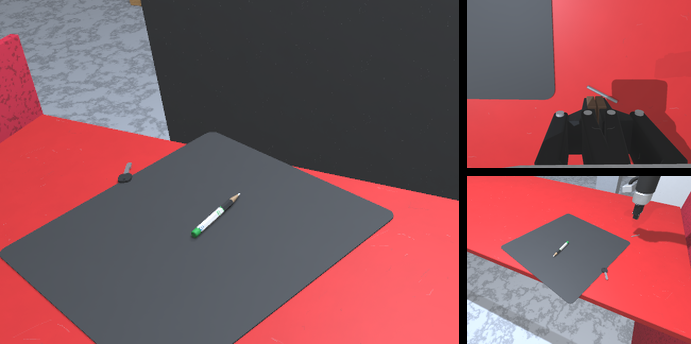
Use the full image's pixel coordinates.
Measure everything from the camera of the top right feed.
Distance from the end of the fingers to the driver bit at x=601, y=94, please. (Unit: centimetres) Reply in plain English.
The Euclidean distance from the gripper fingertips to the driver bit at x=601, y=94 is 9.4 cm.

